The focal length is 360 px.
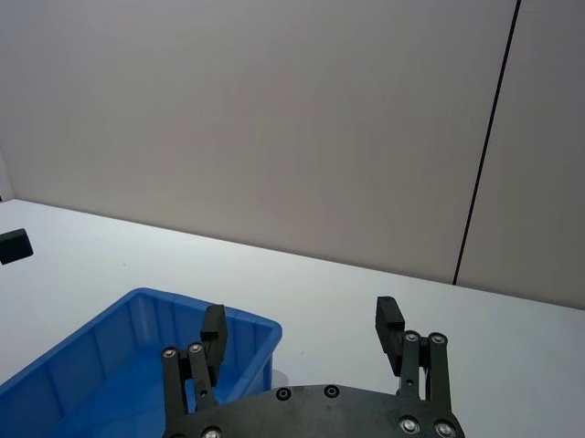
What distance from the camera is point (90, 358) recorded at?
1.124 ft

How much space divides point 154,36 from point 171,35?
34mm

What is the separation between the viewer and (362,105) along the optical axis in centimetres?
50.9

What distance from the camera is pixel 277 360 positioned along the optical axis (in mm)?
400

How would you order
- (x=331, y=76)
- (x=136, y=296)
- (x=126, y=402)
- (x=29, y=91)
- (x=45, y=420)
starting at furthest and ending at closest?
(x=29, y=91) → (x=331, y=76) → (x=136, y=296) → (x=126, y=402) → (x=45, y=420)

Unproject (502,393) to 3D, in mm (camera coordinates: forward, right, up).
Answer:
(363, 215, -178)

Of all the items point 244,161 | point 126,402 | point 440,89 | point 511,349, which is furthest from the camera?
point 244,161

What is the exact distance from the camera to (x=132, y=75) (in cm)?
62.3

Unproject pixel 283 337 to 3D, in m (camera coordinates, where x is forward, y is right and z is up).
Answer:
(0.437, -0.008, -0.143)

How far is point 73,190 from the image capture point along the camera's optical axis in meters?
0.782

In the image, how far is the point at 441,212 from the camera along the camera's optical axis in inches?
20.63

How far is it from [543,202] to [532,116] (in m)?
0.114

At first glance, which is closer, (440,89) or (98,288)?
(440,89)

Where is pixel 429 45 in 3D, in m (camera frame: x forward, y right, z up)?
(0.454, 0.176, 0.222)

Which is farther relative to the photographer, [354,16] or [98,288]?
[98,288]

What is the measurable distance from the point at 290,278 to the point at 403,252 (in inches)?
7.22

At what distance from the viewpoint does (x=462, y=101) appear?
18.21 inches

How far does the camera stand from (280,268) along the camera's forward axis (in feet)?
1.918

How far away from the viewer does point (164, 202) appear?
70.1 cm

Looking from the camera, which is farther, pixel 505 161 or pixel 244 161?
pixel 244 161

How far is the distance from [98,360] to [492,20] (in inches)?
22.56

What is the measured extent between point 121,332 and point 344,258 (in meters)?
0.359

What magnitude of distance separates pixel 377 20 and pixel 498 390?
457 mm
